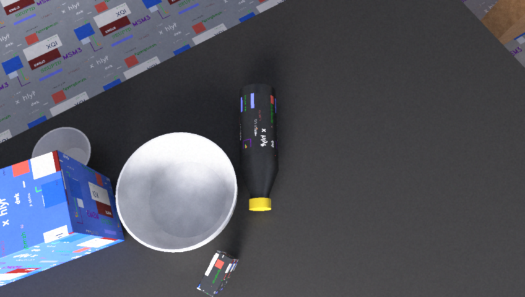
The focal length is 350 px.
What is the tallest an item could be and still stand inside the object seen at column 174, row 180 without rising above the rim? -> 0.068 metres
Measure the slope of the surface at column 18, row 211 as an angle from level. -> 0°
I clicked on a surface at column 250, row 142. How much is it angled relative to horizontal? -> 24°
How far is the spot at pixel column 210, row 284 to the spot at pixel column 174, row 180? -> 0.184 metres
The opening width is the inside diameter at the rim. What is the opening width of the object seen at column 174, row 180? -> 0.146 metres
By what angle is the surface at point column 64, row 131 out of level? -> 61°
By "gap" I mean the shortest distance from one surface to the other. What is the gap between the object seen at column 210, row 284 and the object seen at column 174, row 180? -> 0.019 metres
